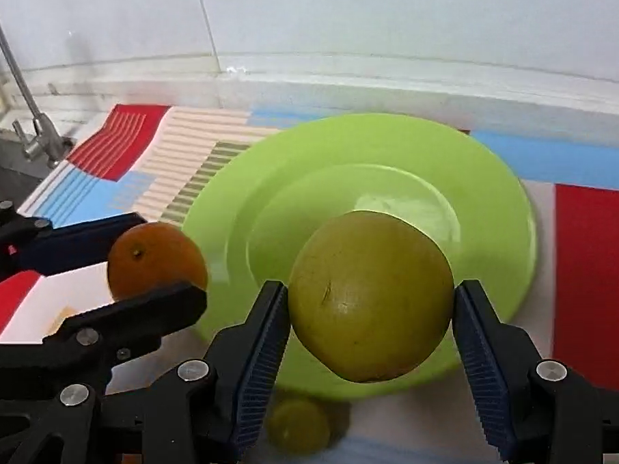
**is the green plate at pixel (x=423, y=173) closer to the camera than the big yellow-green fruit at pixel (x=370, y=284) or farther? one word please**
Farther.

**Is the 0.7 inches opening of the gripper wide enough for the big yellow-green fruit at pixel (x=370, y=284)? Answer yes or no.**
No.

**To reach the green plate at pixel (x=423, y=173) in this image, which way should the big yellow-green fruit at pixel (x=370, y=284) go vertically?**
Up.

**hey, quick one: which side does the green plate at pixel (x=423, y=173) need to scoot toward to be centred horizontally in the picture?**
Left.

